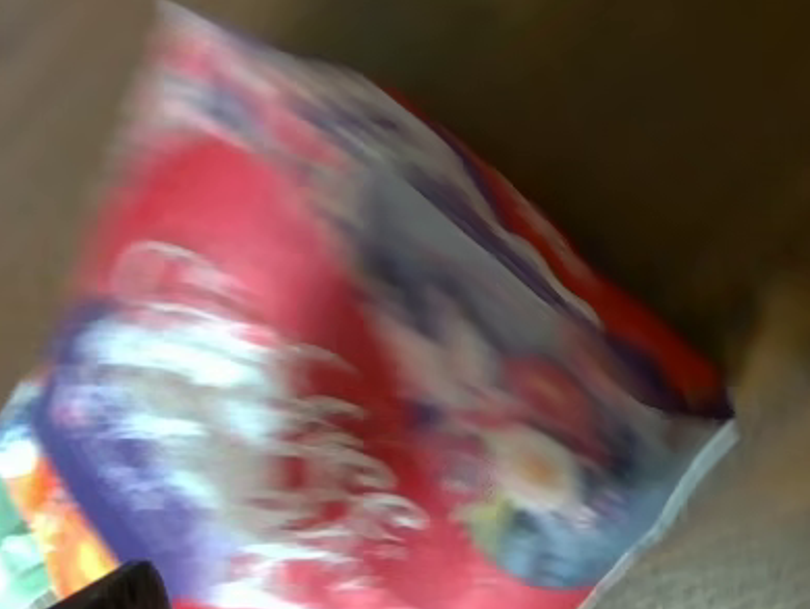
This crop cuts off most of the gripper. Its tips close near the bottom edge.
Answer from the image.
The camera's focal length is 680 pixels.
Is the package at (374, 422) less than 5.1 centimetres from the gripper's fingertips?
Yes.

